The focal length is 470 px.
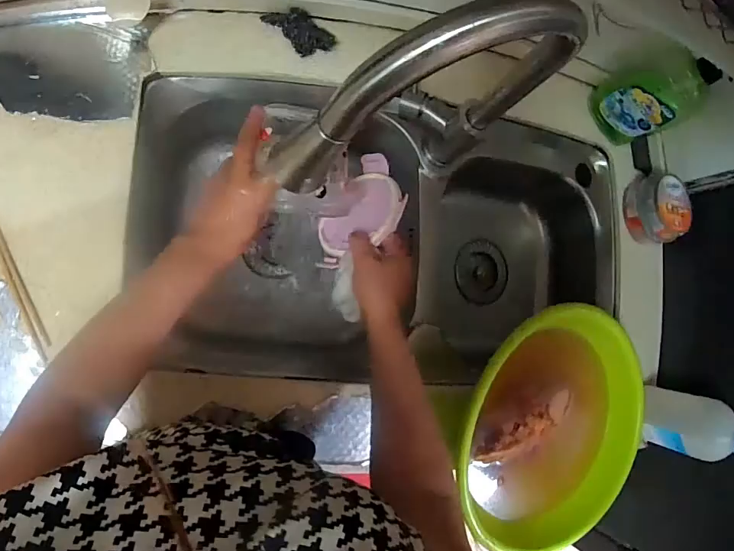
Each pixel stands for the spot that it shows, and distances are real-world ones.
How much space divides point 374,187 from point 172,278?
0.301m

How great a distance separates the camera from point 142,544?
193 mm

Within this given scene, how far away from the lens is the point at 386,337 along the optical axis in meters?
0.481

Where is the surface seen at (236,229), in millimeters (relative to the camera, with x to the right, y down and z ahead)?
(-118, -42, 417)

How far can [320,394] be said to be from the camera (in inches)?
21.61

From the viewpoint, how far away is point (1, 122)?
448 millimetres

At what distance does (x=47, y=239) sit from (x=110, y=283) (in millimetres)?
98

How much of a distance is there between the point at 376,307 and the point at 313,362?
10.21 inches

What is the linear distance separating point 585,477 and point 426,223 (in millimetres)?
428

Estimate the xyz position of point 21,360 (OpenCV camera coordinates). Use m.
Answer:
(-0.405, 0.102, 0.445)

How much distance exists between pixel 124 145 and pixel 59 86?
5.25 inches

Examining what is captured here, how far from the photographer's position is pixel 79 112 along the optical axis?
1.580ft

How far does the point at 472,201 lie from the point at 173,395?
25.86 inches

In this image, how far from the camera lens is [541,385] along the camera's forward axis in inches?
22.84

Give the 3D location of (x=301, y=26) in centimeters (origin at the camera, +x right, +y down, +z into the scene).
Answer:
(-6.2, -31.9, 54.5)

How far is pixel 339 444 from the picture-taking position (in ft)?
1.808

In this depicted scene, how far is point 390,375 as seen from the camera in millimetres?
463

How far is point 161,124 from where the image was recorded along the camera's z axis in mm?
529
